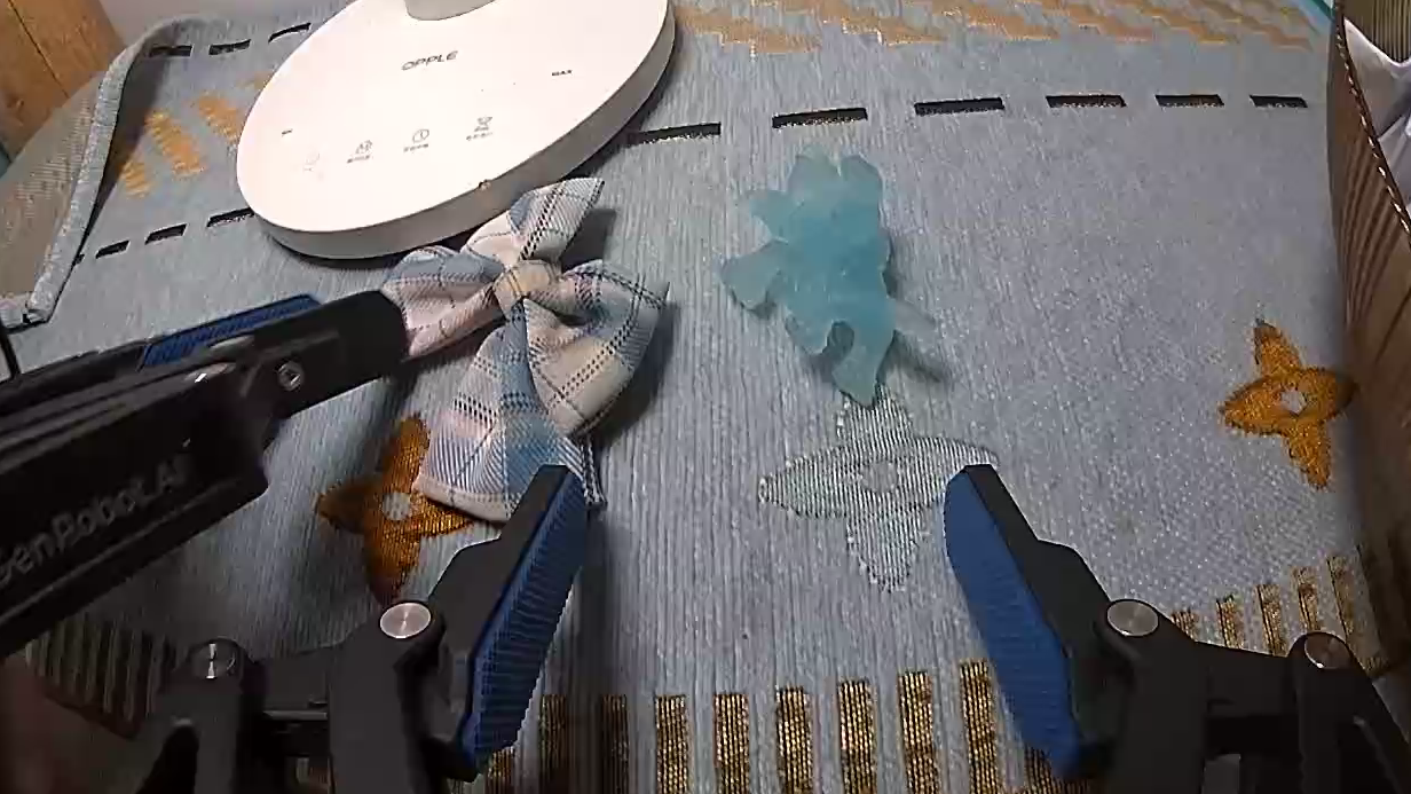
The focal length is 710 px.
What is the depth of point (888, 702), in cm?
10.6
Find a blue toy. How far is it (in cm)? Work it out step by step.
Position in the image: (830, 265)
Endpoints: (759, 193), (921, 334)
Apparent size = √((921 - 759)² + (334 - 193)²) = 215 px
Actual size ≈ 4.7 cm
Distance from the camera = focal length · actual size / apparent size = 710 · 4.7 / 215 = 15.5 cm
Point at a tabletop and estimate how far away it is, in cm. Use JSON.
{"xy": [1071, 288], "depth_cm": 15.2}
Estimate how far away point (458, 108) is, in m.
0.185
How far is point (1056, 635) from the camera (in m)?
0.071
